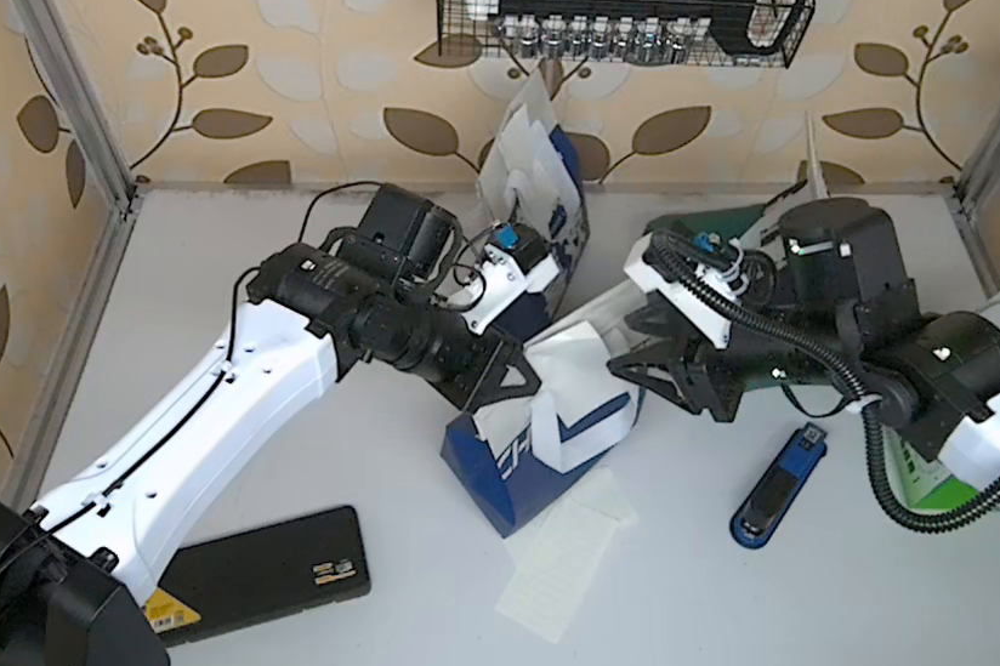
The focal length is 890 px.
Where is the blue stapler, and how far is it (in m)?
(768, 502), 0.939 m
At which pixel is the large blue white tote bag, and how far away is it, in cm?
(530, 157), 100.8 cm
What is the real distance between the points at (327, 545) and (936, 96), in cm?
91.8
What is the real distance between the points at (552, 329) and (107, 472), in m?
0.384
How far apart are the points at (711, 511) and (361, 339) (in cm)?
52.4
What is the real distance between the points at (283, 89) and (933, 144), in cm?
87.2
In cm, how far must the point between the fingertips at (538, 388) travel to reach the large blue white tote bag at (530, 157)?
33.6
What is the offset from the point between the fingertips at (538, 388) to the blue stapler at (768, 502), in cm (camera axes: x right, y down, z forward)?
25.2, 14.2, 17.5
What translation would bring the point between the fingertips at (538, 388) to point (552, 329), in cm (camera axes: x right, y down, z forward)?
1.1, -5.2, -1.6
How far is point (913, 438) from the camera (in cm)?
53.6
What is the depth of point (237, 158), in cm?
123.5
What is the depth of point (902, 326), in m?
0.573
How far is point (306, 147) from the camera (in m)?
1.211
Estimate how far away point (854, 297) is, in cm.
56.1
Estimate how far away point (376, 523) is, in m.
0.934
